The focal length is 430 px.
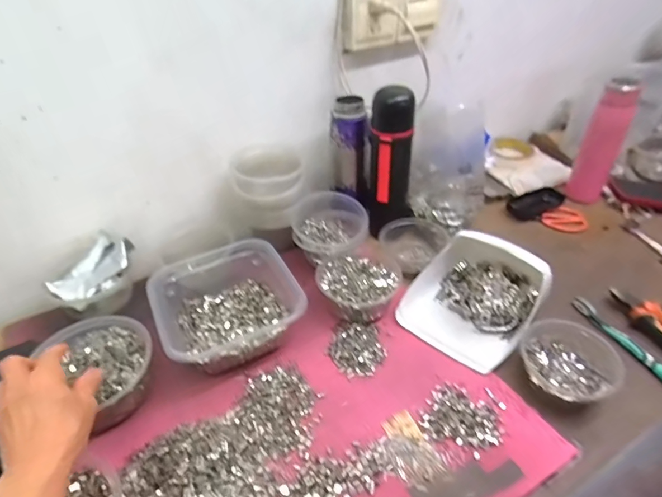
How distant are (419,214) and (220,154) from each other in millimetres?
338

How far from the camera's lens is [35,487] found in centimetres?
29.8

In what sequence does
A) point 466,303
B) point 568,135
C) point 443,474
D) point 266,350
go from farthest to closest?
point 568,135 > point 466,303 > point 266,350 > point 443,474

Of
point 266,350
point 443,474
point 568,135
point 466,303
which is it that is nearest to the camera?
point 443,474

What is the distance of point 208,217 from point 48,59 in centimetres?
29.4

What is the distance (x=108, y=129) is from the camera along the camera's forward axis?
22.40 inches

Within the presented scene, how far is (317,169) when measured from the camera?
2.439 feet

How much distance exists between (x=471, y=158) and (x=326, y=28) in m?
0.305

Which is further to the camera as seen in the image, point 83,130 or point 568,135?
point 568,135

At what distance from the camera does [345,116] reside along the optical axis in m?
0.664

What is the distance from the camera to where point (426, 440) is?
0.460m

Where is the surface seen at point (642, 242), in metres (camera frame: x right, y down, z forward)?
(0.528, -0.010, 0.722)

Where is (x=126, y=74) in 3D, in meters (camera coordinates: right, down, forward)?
(-0.263, -0.224, 0.546)

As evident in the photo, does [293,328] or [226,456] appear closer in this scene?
[226,456]

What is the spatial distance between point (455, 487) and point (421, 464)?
0.124 feet

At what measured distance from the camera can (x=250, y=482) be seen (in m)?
0.428

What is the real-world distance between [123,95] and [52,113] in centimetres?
8.6

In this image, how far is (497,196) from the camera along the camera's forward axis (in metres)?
0.820

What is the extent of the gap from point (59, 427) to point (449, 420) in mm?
373

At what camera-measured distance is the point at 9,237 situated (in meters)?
0.579

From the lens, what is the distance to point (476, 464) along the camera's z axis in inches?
17.31

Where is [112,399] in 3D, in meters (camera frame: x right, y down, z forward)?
(-0.233, 0.160, 0.453)

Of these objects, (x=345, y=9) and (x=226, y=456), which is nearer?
(x=226, y=456)
